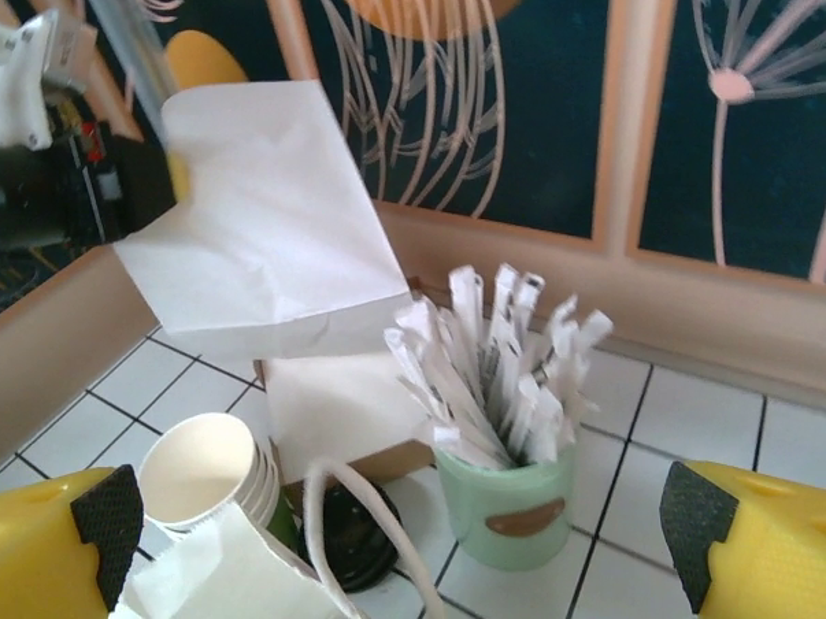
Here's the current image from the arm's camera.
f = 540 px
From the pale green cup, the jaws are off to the left as seen in the photo.
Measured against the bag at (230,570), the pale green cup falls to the right in the image.
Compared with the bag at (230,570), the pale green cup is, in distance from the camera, farther.
